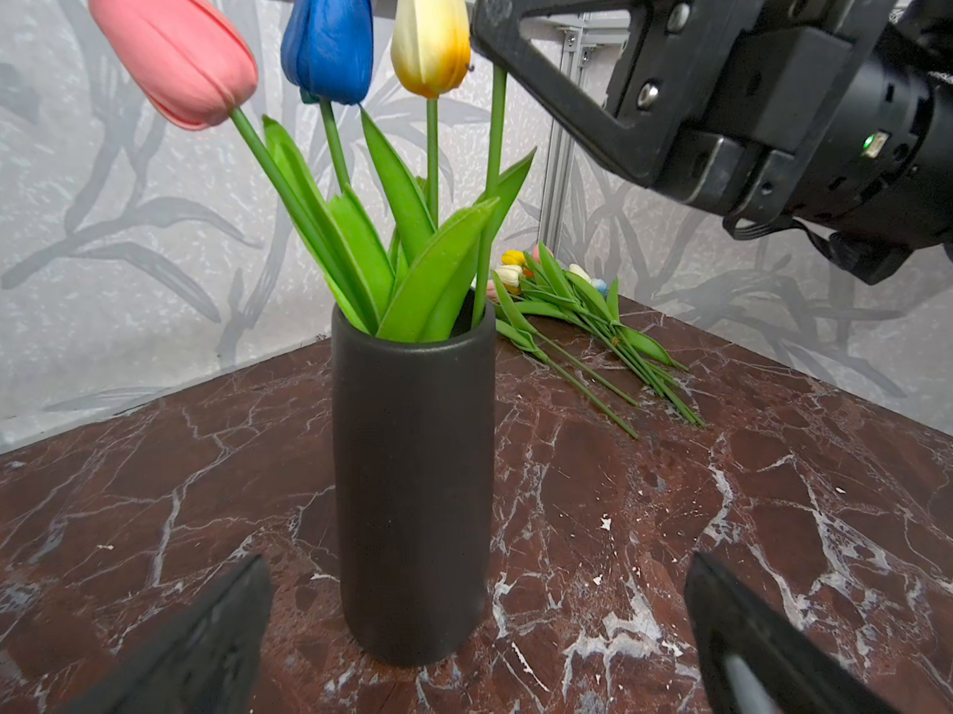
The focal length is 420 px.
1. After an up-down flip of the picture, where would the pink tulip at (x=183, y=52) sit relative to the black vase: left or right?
Left.
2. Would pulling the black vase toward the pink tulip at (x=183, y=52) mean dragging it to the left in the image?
Yes.
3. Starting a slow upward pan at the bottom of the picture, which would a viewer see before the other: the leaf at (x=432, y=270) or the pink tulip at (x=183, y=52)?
The leaf.
